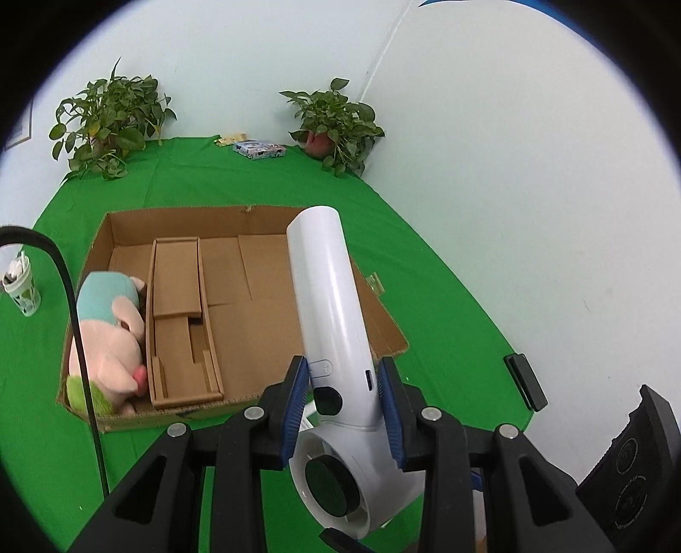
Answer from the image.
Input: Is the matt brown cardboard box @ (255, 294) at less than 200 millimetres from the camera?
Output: No.
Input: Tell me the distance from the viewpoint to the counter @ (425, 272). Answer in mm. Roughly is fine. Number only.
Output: 683
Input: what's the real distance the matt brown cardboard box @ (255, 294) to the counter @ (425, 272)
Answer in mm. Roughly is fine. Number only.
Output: 458
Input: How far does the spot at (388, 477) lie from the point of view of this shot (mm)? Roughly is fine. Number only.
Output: 79
